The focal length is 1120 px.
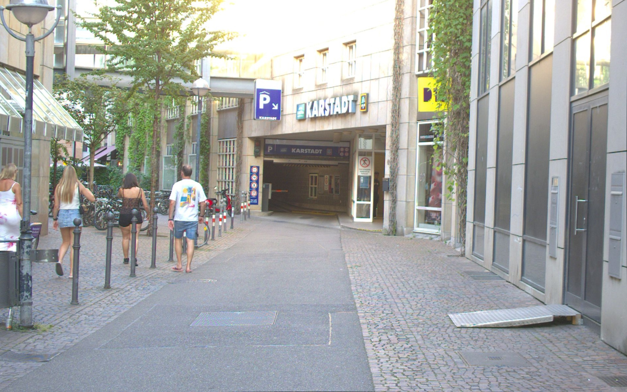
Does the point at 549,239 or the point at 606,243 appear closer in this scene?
the point at 606,243

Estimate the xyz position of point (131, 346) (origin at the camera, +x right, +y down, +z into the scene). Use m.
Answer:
(-1.69, 1.44, 10.50)

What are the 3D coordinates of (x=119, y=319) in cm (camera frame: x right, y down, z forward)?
(-219, 145, 1277)

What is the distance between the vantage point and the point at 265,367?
9.20m

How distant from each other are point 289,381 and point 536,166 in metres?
7.90

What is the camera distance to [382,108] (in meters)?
34.4

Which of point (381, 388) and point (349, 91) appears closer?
point (381, 388)

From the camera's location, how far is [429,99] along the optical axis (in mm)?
26441

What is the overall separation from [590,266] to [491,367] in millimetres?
2817

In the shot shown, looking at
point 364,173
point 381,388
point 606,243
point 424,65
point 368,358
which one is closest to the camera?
point 381,388

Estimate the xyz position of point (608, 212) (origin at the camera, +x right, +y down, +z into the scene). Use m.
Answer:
(3.08, 0.21, 11.58)

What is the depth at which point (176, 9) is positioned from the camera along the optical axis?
30.5 m

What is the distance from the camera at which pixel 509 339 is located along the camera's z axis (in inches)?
429

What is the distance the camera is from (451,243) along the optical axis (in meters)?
27.9

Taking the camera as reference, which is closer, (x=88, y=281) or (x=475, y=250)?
(x=88, y=281)

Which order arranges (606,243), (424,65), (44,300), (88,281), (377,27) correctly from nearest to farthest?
(606,243), (44,300), (88,281), (424,65), (377,27)

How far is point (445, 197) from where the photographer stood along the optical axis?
31.1 meters

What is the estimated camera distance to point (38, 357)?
33.2ft

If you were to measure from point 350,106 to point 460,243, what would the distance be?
10489 mm

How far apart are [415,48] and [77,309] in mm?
20650

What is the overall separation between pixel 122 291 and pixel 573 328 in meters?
6.69

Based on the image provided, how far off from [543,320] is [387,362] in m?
2.69

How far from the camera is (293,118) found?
4234cm
